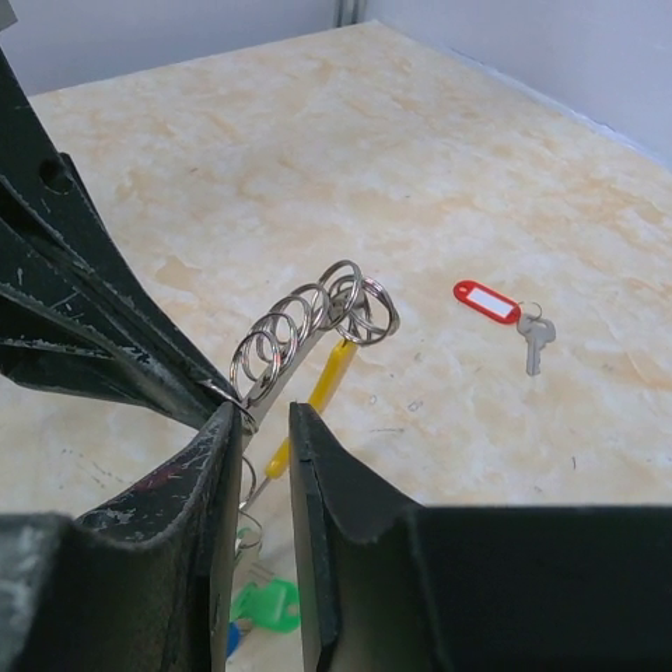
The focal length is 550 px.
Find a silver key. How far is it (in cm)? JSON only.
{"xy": [539, 332], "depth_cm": 36.6}
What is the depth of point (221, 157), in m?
0.497
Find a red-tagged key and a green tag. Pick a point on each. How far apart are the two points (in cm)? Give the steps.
Red-tagged key: pixel (493, 304), depth ≈ 37.7 cm
Green tag: pixel (272, 605), depth ≈ 24.5 cm
Gap in the image plane ≈ 20.8 cm
Depth gap = 37.7 − 24.5 = 13.2 cm
Distance = √(gap in the image plane² + depth gap²) = √(20.8² + 13.2²) = 24.6 cm
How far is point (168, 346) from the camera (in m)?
0.150
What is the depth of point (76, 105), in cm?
55.5
